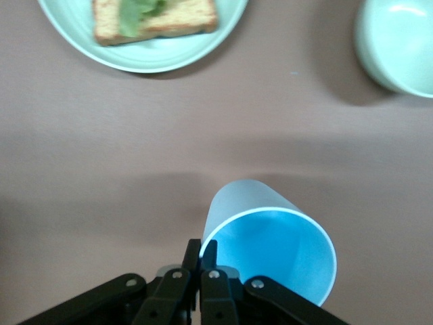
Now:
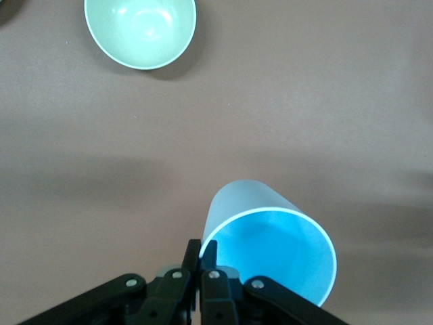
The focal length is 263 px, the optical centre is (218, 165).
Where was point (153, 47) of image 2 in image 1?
[416, 64]
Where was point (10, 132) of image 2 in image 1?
hidden
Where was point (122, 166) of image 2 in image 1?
[359, 228]
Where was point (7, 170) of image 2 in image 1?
hidden
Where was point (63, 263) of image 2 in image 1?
out of view
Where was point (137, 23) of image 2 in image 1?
[391, 34]
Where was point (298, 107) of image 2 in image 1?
out of view
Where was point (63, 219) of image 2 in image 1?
hidden
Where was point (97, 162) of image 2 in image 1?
[327, 226]
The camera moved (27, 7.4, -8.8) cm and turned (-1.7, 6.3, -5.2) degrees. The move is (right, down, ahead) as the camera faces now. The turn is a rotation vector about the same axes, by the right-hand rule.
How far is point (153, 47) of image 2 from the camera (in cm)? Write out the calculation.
Same point in image 1: (416, 64)
Lens distortion: small
With the camera's turn undone = (416, 64) rotated by (1.7, -6.3, 5.2) degrees = (384, 79)
Disparity in x = 384 - 153 = 231 px
Pixels from centre = 384 - 218 = 166 px
Depth = (focal length * move right - pixels from centre * move ahead) / disparity = (263 * 27 - 166 * (-8.8)) / 231 = (7101 - (-1460.8)) / 231 = 8561.8 / 231 = 37.1 cm
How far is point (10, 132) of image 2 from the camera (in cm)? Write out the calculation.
Same point in image 1: hidden, so can't triangulate
Estimated depth ≈ 37.8 cm
